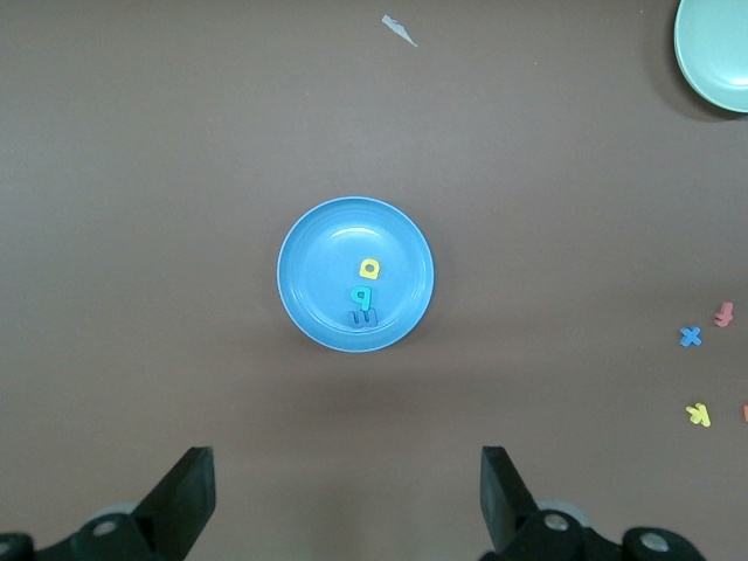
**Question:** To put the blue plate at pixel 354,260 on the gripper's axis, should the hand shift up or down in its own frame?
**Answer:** Up.

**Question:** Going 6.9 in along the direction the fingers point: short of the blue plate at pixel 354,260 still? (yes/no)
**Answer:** Yes.

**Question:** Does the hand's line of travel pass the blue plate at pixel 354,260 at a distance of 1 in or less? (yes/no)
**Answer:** No.

